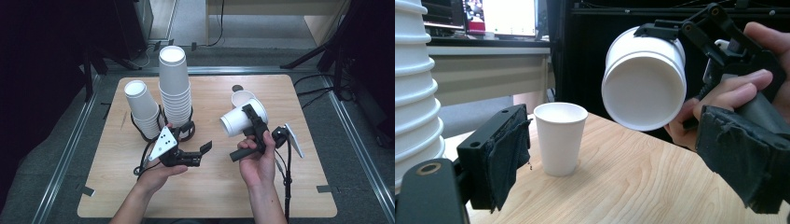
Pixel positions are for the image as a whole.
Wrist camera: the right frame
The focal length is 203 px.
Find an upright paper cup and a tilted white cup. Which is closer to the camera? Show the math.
Upright paper cup: at (560, 137), depth: about 31.3 cm
Tilted white cup: at (645, 79), depth: about 14.4 cm
Depths: 14.4 < 31.3
Answer: tilted white cup
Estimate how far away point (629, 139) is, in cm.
50.4
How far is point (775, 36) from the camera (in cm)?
16.2
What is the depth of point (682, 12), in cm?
107.1
